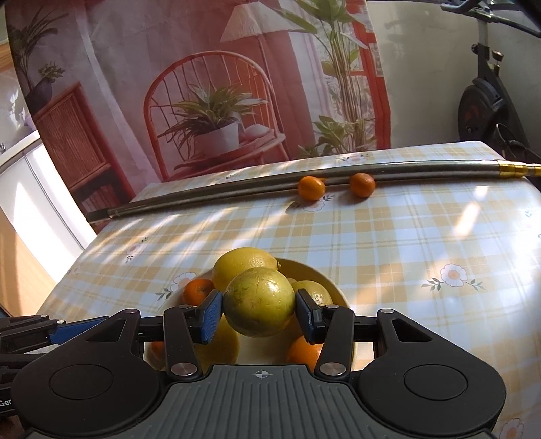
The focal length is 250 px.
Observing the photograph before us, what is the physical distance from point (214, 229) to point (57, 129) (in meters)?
0.635

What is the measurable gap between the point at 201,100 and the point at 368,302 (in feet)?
2.277

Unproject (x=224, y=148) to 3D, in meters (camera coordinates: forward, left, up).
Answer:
(0.754, 0.107, 0.273)

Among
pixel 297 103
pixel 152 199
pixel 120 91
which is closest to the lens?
pixel 152 199

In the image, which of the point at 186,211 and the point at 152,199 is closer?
the point at 186,211

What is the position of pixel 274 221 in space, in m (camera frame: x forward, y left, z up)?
(0.356, -0.022, 0.021)

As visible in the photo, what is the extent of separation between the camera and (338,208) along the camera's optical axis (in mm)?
335

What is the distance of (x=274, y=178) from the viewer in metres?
0.404

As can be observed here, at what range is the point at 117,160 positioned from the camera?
2.162 feet

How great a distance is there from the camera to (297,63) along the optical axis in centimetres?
67.4

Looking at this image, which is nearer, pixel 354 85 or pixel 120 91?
pixel 120 91

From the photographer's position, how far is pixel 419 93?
3.246ft

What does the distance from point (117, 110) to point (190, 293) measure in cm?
64.4

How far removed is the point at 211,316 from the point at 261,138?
0.760 metres

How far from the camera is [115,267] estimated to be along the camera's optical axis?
0.388 metres

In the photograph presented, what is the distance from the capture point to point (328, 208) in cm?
34.4

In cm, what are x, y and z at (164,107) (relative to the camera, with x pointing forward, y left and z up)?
(63.1, 27.5, 37.5)

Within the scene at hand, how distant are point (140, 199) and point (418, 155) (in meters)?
0.667

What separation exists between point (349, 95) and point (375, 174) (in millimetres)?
625

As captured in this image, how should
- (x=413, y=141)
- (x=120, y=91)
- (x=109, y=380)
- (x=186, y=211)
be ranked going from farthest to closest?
(x=413, y=141), (x=120, y=91), (x=186, y=211), (x=109, y=380)

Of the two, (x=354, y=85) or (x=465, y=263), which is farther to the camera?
(x=354, y=85)

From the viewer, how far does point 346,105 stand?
2.619 feet

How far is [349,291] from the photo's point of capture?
22.9 cm
